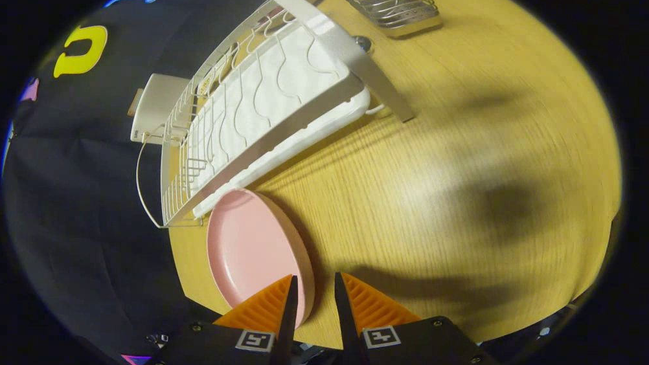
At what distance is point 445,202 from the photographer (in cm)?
12.1

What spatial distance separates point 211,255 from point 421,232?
0.28 metres

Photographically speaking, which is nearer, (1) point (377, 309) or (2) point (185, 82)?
(1) point (377, 309)

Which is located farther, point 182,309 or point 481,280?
point 182,309

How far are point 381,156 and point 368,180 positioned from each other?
0.91 inches

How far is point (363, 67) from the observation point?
3.02 inches

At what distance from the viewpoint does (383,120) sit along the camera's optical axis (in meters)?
0.15

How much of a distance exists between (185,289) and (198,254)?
0.28 metres

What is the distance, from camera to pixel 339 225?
169 mm

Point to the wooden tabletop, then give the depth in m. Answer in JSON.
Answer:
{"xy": [444, 198], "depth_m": 0.122}

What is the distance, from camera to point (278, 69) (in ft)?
0.79

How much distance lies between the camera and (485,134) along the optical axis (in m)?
0.11

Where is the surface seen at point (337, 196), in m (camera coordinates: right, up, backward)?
(0.011, -0.013, -0.174)

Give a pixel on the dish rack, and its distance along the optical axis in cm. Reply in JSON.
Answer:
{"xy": [256, 120], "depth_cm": 25.8}

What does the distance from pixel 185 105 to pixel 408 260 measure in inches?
17.80

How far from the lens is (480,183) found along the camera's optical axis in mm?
108

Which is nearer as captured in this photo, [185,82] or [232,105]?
[232,105]

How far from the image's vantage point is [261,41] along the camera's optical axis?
0.31 meters

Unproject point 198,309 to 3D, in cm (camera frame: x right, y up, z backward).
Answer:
(-59.8, -68.8, -70.4)
